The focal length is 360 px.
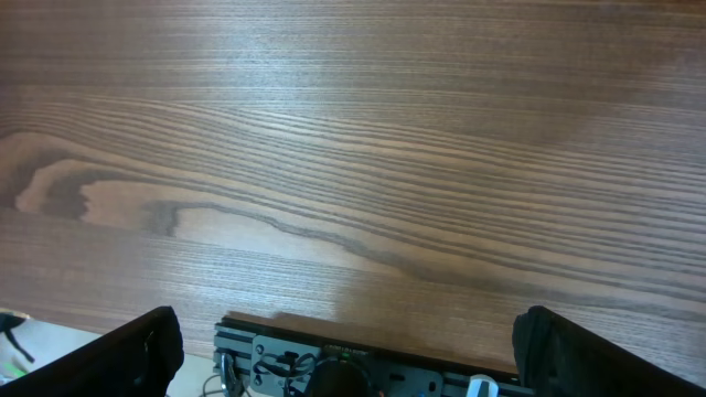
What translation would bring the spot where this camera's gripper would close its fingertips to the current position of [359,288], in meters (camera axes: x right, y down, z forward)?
(0.006, 0.059, 0.280)

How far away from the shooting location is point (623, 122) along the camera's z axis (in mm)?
311

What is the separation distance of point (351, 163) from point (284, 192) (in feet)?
0.256

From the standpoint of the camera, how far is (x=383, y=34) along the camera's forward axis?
13.27 inches

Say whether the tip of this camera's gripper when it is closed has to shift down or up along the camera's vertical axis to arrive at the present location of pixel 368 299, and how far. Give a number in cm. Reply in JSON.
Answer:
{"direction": "down", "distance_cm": 7.1}

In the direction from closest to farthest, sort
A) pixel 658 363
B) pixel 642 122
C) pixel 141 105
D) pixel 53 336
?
pixel 642 122
pixel 658 363
pixel 141 105
pixel 53 336

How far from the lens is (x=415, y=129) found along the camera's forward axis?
344mm

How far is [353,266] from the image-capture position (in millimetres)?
373

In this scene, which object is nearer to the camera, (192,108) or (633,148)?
(633,148)

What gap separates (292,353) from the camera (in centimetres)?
37.6

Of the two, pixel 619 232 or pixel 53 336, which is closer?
pixel 619 232

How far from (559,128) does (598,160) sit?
0.146 feet

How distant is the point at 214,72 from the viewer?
1.222 ft

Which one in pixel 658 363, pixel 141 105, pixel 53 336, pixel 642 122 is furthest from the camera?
pixel 53 336

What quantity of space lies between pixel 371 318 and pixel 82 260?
1.190ft

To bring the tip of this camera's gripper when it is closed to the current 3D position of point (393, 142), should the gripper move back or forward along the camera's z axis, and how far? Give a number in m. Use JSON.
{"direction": "forward", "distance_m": 0.254}

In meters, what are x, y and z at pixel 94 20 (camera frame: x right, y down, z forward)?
(-0.286, -0.197, 0.390)

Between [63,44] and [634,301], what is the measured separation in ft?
2.140

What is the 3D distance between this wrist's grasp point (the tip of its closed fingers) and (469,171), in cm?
27.5

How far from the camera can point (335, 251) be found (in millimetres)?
375

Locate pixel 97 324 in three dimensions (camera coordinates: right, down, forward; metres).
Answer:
(-0.325, 0.158, 0.448)

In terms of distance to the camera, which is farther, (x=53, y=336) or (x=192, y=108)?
(x=53, y=336)

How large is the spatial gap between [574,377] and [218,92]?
38.4 centimetres

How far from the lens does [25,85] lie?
0.417 metres

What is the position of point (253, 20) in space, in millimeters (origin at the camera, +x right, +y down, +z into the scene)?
(-102, -180, 357)

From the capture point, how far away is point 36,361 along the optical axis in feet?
1.556

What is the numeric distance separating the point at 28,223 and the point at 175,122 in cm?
25.0
